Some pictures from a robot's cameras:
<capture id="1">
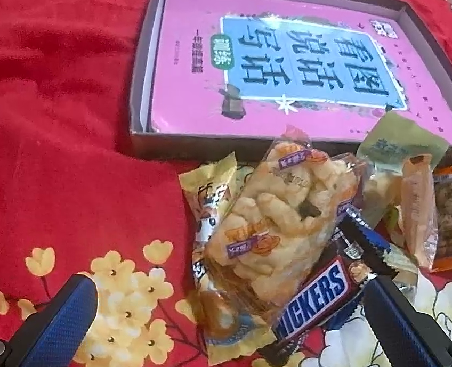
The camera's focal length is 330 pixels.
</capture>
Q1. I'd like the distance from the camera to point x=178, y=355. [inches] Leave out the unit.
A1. 6.1

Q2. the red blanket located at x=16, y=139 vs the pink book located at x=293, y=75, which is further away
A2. pink book

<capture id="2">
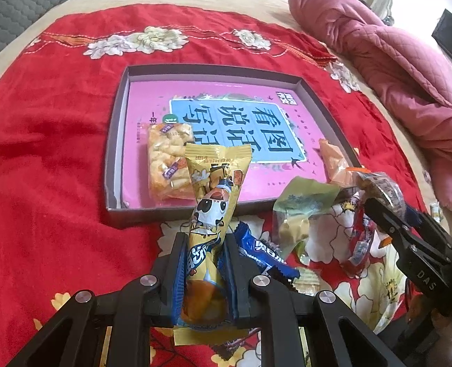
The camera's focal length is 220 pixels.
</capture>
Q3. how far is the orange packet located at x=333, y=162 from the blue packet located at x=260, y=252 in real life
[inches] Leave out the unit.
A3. 6.7

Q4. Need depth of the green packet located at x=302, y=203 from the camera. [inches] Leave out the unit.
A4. 7.9

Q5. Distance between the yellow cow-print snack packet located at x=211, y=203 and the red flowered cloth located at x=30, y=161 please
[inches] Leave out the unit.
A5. 9.3

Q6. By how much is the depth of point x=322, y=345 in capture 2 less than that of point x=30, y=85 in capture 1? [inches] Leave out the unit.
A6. 7.5

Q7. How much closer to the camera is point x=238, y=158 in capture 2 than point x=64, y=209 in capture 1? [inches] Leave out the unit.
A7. 2.4

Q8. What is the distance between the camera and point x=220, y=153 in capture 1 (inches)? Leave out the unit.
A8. 8.1

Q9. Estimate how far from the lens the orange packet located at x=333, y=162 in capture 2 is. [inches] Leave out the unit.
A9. 10.2

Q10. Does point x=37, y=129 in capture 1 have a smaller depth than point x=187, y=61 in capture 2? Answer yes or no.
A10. Yes

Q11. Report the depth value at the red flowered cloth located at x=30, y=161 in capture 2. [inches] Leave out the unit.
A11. 6.9

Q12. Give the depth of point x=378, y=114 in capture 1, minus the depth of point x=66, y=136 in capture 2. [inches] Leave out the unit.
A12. 2.4

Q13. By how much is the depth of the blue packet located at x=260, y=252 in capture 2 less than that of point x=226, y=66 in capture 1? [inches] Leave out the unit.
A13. 3.8

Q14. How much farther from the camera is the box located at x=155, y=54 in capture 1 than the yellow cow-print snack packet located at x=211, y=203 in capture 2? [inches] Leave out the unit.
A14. 6.2

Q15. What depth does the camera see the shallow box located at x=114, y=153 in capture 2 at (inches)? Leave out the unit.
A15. 7.5

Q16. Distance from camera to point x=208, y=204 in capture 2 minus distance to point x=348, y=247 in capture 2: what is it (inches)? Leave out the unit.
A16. -4.6

